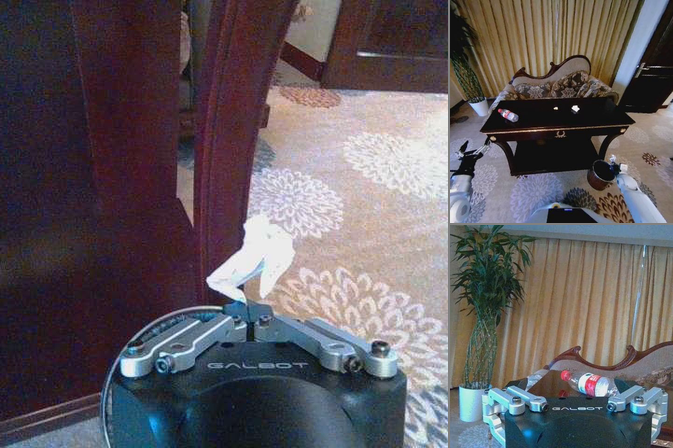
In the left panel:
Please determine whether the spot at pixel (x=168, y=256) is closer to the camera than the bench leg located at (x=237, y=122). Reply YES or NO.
NO
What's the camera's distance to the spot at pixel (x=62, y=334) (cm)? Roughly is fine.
Approximately 61 centimeters
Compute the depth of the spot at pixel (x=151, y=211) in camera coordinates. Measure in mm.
Approximately 864 millimeters
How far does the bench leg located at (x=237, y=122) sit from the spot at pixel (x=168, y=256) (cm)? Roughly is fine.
Approximately 43 centimeters
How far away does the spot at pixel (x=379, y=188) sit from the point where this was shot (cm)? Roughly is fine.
Approximately 117 centimeters
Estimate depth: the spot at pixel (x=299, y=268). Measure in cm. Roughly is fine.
Approximately 87 centimeters
